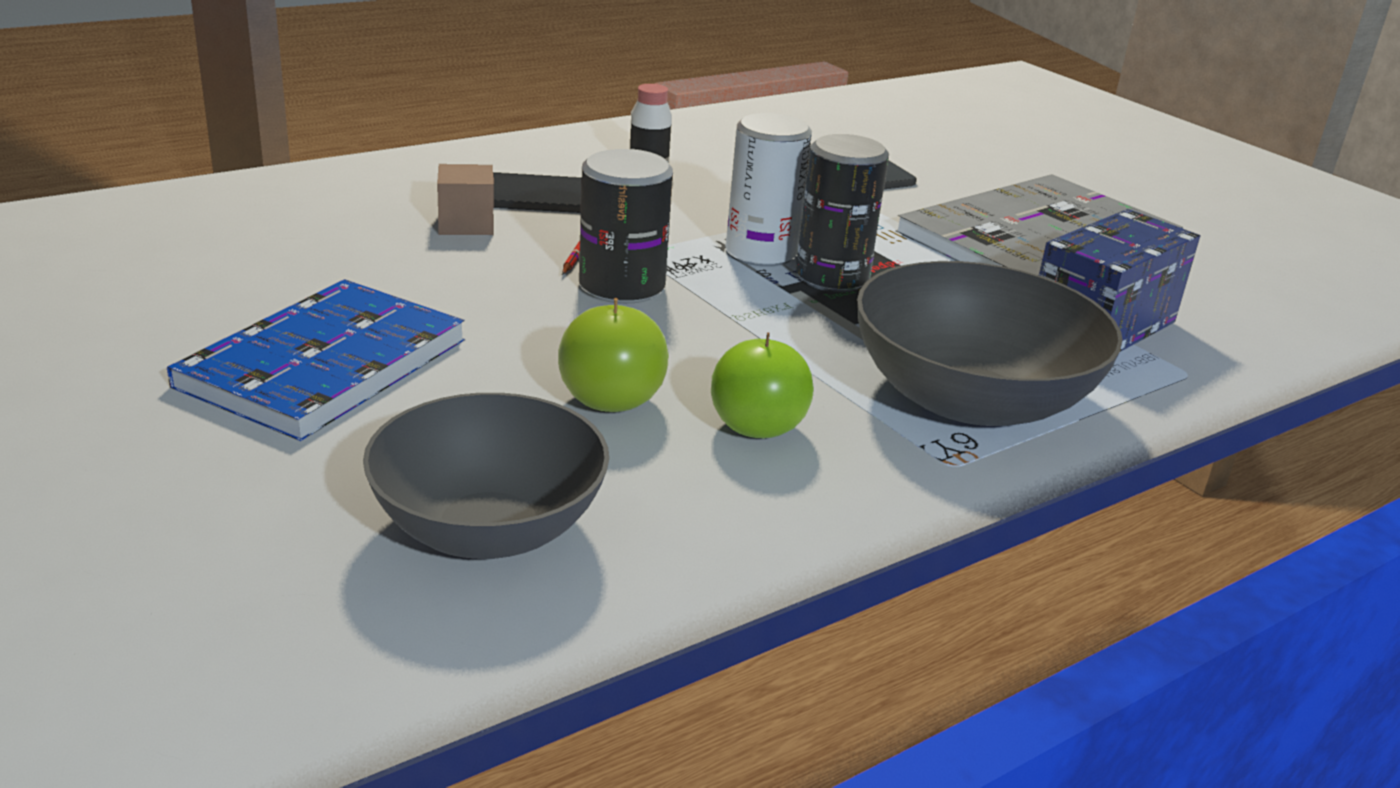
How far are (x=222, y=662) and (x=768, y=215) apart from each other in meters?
0.62

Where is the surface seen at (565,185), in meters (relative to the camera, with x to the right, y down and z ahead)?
(-0.132, -0.205, 1.243)

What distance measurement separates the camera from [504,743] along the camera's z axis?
0.64 metres

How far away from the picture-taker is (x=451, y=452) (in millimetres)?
801

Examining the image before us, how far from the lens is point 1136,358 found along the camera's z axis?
1027mm

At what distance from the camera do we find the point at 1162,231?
41.26 inches

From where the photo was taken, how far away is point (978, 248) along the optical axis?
1156 millimetres

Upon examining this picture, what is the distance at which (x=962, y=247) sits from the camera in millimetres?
1163

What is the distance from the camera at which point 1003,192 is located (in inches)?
50.69

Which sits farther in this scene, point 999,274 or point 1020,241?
point 1020,241

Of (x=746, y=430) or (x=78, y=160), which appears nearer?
(x=746, y=430)

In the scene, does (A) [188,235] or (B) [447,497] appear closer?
(B) [447,497]

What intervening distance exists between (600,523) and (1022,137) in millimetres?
933

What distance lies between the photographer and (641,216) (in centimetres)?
100.6

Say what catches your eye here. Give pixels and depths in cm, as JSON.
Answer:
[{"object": "book", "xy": [316, 358], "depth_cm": 89.7}, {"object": "can", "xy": [624, 225], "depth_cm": 100.7}]

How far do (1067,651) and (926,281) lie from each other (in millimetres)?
1230

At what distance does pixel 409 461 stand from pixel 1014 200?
0.74 m

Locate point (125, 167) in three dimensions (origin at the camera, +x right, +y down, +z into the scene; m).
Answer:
(-1.598, -0.630, 3.516)
